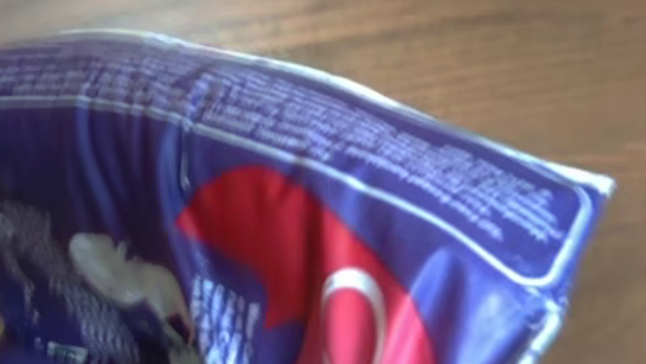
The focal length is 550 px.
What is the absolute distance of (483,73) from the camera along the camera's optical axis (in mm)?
443

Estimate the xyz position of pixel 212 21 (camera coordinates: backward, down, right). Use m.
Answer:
(-0.347, -0.101, -0.070)

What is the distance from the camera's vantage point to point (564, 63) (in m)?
0.48

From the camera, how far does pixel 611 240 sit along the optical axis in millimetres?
514

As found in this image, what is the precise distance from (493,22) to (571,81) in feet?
0.32

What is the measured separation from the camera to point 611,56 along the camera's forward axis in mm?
509

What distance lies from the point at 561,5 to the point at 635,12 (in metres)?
0.10

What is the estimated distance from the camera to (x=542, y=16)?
1.543ft

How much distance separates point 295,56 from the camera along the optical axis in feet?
1.22

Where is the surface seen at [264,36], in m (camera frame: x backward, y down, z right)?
(-0.362, -0.095, -0.038)

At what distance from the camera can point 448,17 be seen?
1.401ft

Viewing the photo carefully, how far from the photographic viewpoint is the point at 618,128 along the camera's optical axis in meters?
0.51

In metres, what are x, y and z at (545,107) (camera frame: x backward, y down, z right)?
(-0.474, -0.063, 0.189)

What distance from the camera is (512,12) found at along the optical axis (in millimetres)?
455
